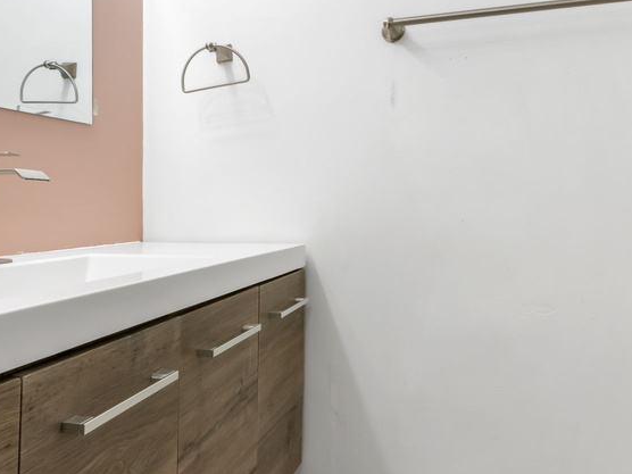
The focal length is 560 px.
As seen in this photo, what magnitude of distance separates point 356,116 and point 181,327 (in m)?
0.80

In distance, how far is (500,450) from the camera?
139cm

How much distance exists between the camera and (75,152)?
139cm

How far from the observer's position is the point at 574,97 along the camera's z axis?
1298 mm

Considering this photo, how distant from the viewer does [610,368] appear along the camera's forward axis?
1.32 metres

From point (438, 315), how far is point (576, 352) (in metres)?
0.34

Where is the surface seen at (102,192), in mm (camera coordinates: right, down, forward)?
(-552, -119, 1487)

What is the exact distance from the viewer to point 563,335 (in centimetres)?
134

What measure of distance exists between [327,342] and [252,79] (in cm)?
74

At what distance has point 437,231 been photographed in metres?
1.40

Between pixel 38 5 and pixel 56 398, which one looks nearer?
pixel 56 398

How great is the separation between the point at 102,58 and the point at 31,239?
0.52 metres

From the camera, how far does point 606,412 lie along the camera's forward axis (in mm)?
1324

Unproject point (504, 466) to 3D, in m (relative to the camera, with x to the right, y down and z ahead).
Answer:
(0.47, 0.57, 1.39)

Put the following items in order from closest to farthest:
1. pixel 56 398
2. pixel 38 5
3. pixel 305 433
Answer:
1. pixel 56 398
2. pixel 38 5
3. pixel 305 433

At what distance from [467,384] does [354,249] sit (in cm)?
45

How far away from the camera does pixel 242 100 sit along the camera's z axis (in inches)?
60.5

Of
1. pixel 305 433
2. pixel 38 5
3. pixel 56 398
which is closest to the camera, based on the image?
pixel 56 398

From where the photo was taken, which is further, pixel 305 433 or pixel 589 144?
pixel 305 433

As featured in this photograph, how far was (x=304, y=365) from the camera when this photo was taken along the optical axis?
1.51 meters

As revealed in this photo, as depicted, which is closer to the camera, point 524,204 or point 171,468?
point 171,468

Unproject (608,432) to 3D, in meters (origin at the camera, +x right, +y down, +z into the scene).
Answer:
(0.71, 0.47, 1.33)

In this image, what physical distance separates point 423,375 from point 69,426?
0.96 meters
